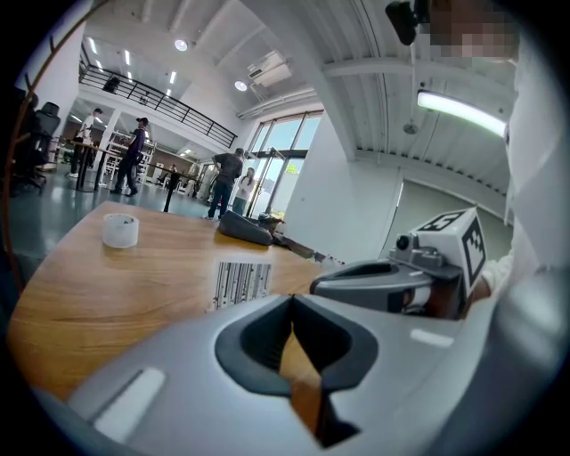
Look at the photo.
Depth ordering question: the card located at (242, 283) in front of point (378, 191) relative to the camera?
Answer: Yes.
Is point (319, 260) less than 390 cm away from where the picture was taken?
Answer: Yes.
Camera-to-point (383, 263) range?
Answer: ~15.3 cm.
What's the front-to-back distance from point (193, 241) to point (341, 241), relative to the camera?
Answer: ~212.9 cm.
Need depth of point (400, 272) from the camera.
Answer: ~11.7 cm.
I need to know: is point (208, 273) over 20 cm from the camera?
Answer: Yes.
Distance between the card located at (242, 283) and point (383, 263) please
Answer: ~19.5 cm.
Calculate the distance from point (208, 273) to point (193, 241).
Answer: ~21.2 cm.
